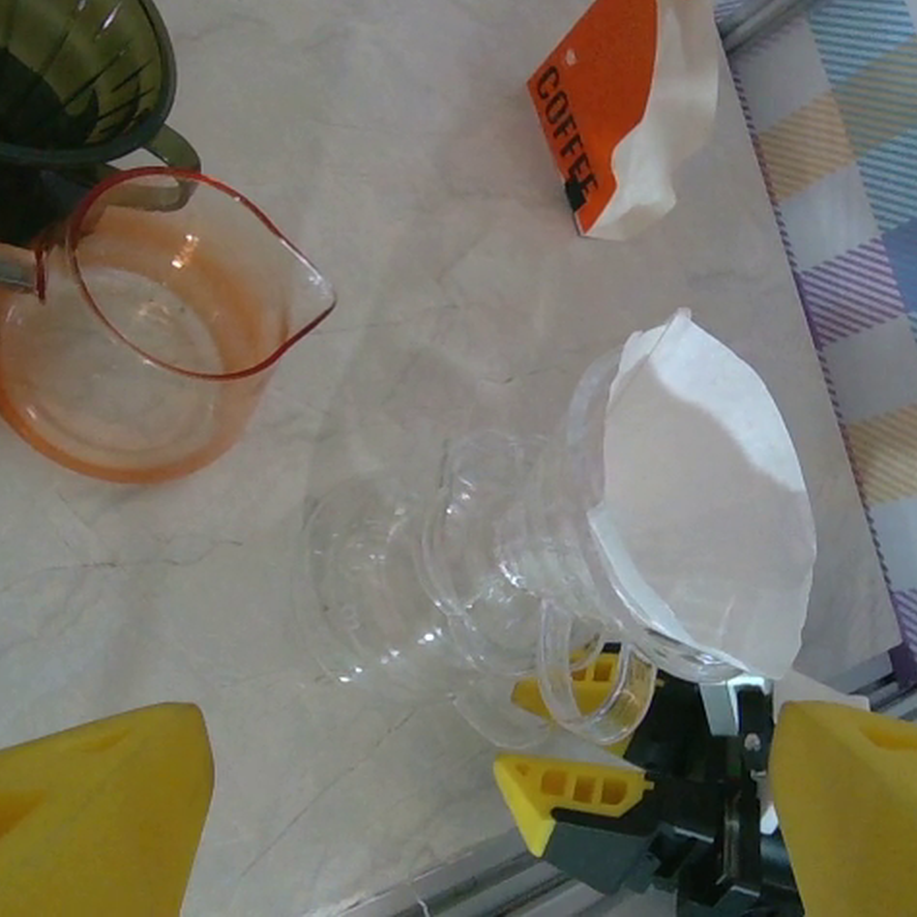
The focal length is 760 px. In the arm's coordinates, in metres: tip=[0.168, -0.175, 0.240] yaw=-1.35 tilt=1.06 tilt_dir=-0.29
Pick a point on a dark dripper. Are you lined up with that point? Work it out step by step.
Dark dripper: pixel (33, 88)
Spot straight below the gripper: (39, 769)
Offset right in the picture ≈ -0.060 m
Offset up in the picture ≈ 0.237 m
Picture right, in the arm's axes = (cos(yaw), sin(yaw)) = (cos(-1.35), sin(-1.35)) = (0.219, -0.976)
Picture up, in the arm's axes = (-sin(yaw), cos(yaw)) = (0.976, 0.219)
Move = offset right × picture right + offset up × picture up = -0.060 × (0.219, -0.976) + 0.237 × (0.976, 0.219) = (0.218, 0.110) m
Goal = tip + move = (0.168, -0.175) + (0.218, 0.110) = (0.386, -0.065) m
Length of the move = √(0.218² + 0.110²) = 0.244 m
Lined up (within 0.02 m)? 0.244 ≥ 0.02, so no
